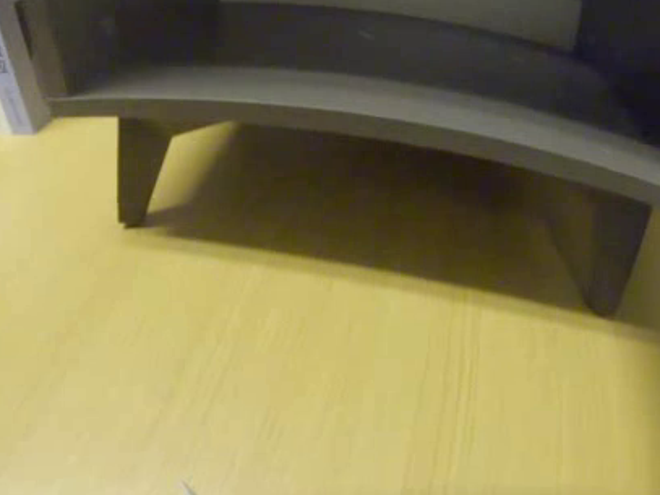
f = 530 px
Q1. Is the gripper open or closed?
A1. I can't tell, because the gripper's fingers can't be clearly seen in the photo.

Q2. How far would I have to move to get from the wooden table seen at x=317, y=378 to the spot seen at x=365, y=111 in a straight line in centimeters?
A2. Estimated: 16.3 cm.

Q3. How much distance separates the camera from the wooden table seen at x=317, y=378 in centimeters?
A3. Around 27.4 cm.

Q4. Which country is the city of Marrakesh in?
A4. Marrakesh is in Morocco.

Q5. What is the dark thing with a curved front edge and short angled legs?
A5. It looks like a small raised stand or shelf unit.

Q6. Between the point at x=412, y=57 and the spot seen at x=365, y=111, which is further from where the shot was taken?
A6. Looks like the point at x=412, y=57.

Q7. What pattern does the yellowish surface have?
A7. It has a streaky wood grain pattern.

